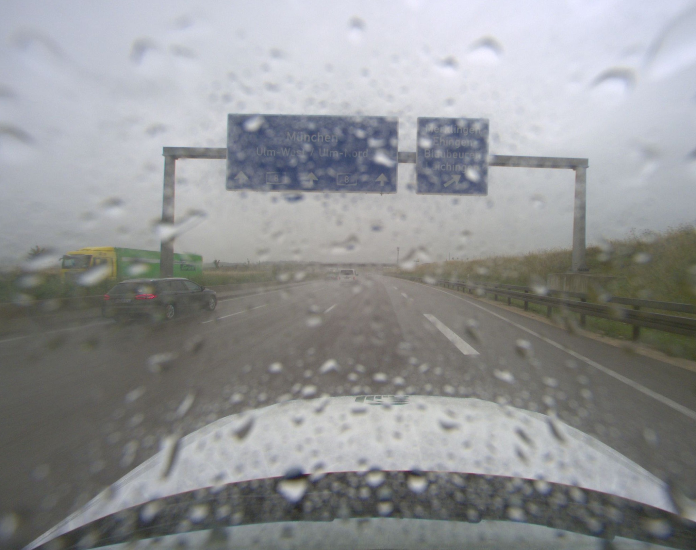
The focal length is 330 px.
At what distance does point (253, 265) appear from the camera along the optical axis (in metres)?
18.5

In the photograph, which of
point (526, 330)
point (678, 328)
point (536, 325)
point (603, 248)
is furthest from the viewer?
point (603, 248)

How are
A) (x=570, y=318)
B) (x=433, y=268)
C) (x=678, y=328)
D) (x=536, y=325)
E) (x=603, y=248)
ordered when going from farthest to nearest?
(x=603, y=248) > (x=433, y=268) > (x=570, y=318) > (x=536, y=325) > (x=678, y=328)

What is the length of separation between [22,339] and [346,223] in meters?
12.8

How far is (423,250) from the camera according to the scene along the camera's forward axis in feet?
57.7

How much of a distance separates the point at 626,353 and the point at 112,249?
35.7 metres

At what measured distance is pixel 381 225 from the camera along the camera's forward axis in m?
17.7

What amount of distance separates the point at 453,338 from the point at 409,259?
432 inches

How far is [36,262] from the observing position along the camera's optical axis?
125ft

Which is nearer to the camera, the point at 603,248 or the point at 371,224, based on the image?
the point at 371,224

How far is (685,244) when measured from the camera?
1210cm

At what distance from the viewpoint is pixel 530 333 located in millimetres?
7545

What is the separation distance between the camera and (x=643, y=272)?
11.8 meters

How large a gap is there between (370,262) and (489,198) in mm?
7148

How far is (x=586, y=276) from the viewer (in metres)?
15.3

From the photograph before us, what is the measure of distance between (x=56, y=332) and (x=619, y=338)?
13.5 meters

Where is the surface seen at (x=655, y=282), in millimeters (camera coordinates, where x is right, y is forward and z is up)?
(11427, 11239, -289)

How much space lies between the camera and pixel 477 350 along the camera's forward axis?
6090 millimetres

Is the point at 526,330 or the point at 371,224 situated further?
the point at 371,224

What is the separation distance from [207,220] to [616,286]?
64.6 ft

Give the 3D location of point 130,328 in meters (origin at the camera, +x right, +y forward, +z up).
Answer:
(-6.12, 10.04, -1.49)

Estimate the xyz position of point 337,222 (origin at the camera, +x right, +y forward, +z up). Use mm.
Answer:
(-479, 17937, 2828)
